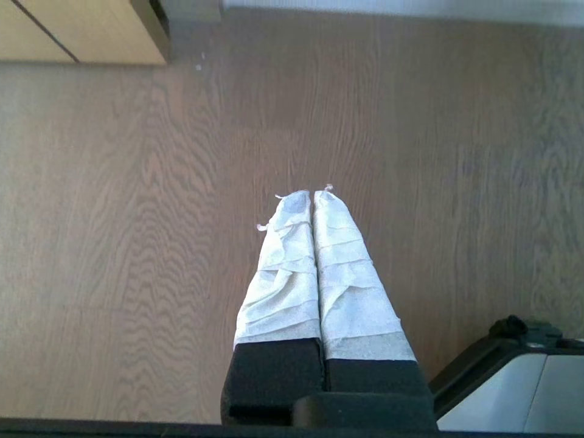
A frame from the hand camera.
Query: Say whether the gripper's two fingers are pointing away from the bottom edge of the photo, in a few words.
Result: Yes, they point upward.
Query: How far does the point at column 141, row 347 sit from the tan panel located at column 31, row 30, in cm?
Result: approximately 51.3 centimetres
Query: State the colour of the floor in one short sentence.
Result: The floor is brown.
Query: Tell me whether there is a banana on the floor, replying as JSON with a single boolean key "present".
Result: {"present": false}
Query: Checking: how far is the point at column 60, row 366 from the point at column 406, row 272, in cm?
Result: approximately 58.1 centimetres
Query: Tell me how far into the scene the point at column 141, row 347 sits, measured from the camera. (Unit: cm)
Result: approximately 62.1 centimetres
